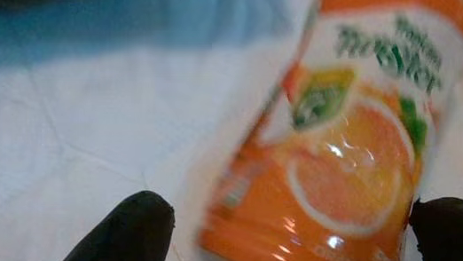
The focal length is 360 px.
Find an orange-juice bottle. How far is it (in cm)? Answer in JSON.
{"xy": [305, 225], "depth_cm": 8.7}
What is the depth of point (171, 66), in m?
0.17
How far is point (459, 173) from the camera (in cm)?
13.8
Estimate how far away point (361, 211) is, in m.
0.09
